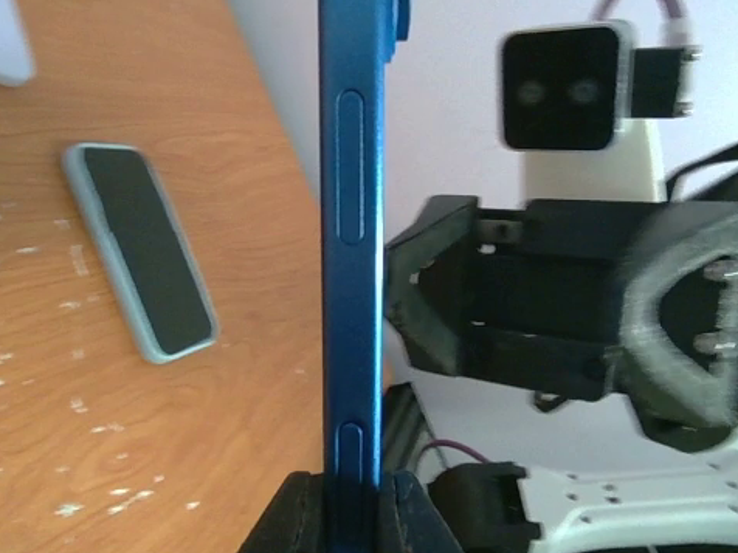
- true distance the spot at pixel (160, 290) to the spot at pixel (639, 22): 574 millimeters
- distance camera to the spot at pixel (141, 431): 351 millimeters
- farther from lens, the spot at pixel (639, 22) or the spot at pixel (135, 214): the spot at pixel (639, 22)
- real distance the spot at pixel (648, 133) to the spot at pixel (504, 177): 533 millimeters
